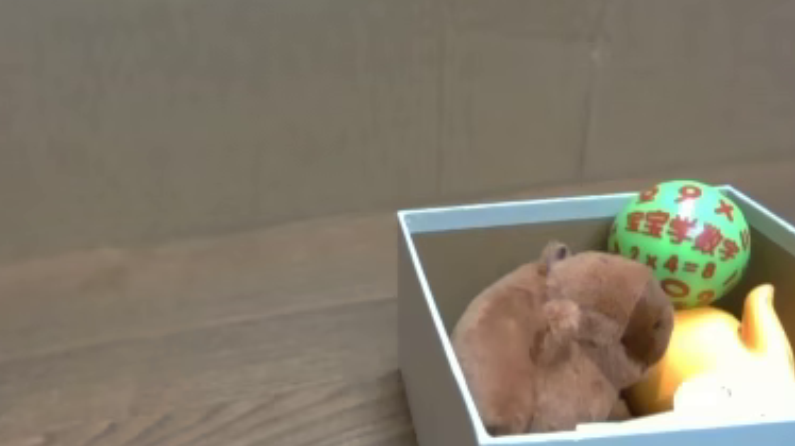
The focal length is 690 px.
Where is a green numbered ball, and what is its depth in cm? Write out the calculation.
Position in the image: (679, 228)
Opposite edges: (637, 196), (736, 282)
Size in pixels = sqrt((736 - 637)^2 + (282 - 196)^2) = 131 px
Physical size ≈ 6.1 cm
Distance from the camera = focal length * physical size / size in pixels = 690 * 6.1 / 131 = 32.1 cm
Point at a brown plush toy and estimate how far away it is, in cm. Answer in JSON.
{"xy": [562, 334], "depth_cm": 29.1}
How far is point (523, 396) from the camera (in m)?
0.289
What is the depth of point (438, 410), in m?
0.275
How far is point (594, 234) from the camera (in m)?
0.382
